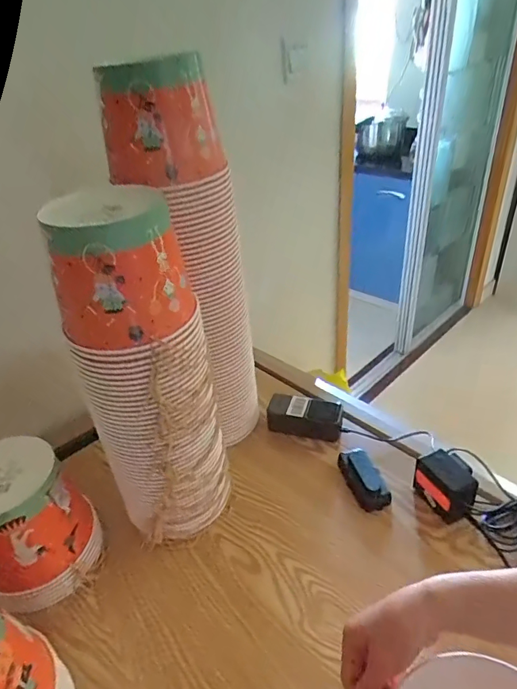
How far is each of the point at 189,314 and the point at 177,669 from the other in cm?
41.1

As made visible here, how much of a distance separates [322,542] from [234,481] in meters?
0.174

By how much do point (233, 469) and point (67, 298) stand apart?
1.393ft

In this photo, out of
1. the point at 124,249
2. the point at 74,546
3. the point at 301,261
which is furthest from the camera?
the point at 301,261

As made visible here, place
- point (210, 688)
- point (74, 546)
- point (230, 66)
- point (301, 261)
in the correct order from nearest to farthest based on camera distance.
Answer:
point (210, 688)
point (74, 546)
point (230, 66)
point (301, 261)

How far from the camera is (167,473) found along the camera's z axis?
0.589 m

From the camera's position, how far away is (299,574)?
2.032 ft

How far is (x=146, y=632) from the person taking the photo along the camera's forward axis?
1.863ft

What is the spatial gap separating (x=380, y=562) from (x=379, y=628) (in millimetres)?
229

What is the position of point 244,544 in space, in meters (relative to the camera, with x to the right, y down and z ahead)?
(-0.020, 0.287, 0.661)

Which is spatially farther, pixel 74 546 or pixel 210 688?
pixel 74 546

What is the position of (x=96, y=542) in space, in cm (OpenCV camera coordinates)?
(-22.4, 27.4, 63.7)

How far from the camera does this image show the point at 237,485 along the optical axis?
747mm

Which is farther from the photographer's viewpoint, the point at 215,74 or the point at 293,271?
the point at 293,271

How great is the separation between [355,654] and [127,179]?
22.62 inches

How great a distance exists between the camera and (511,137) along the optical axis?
190.7 centimetres

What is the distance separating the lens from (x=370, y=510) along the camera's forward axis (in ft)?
2.268

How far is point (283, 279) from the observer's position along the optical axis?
1907mm

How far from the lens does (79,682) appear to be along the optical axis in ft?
1.738

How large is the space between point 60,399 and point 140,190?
18.82 inches

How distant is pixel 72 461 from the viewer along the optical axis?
29.08 inches

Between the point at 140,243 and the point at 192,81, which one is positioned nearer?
the point at 140,243

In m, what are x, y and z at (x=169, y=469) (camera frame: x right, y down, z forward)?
(-0.112, 0.158, 0.585)
